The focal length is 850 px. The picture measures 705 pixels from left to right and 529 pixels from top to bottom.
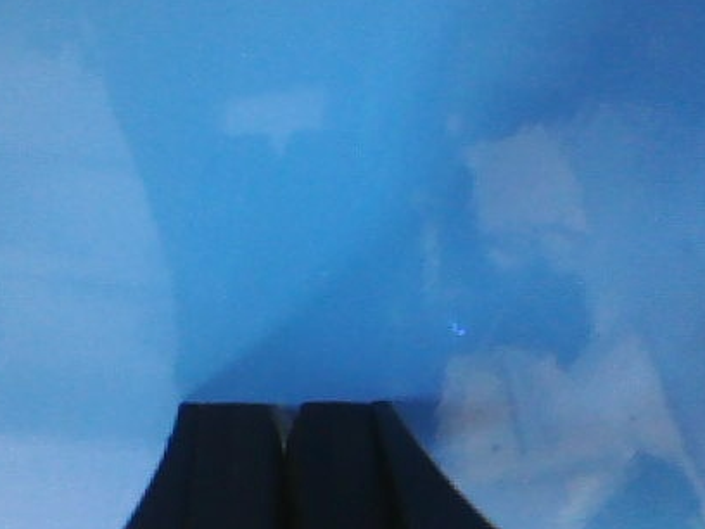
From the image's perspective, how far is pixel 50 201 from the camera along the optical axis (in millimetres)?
95

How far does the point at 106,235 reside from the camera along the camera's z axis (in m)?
0.099

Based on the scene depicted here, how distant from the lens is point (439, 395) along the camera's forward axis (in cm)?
11.7

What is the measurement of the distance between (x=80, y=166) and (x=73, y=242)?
0.011m

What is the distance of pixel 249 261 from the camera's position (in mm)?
105

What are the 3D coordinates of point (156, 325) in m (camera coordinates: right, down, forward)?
(-0.025, 0.008, 0.106)

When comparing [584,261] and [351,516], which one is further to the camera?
[584,261]

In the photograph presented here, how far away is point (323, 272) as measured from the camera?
10.8cm

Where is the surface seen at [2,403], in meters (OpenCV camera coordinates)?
(-0.046, 0.018, 0.109)

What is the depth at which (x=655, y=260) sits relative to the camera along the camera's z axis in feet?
0.364

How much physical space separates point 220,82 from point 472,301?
0.144 feet

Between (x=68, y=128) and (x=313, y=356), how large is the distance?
0.042 metres

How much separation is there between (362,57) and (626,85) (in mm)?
30

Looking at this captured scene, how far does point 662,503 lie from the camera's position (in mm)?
127

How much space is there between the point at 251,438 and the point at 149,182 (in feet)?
0.105

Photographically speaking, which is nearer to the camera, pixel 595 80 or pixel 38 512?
pixel 595 80

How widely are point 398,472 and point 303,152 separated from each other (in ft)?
0.119

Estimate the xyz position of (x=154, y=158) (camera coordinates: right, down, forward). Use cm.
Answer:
(-2.2, -1.2, 9.3)

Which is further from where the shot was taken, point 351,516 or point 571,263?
point 571,263

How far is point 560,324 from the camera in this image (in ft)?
0.371

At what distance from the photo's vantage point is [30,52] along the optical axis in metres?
0.084
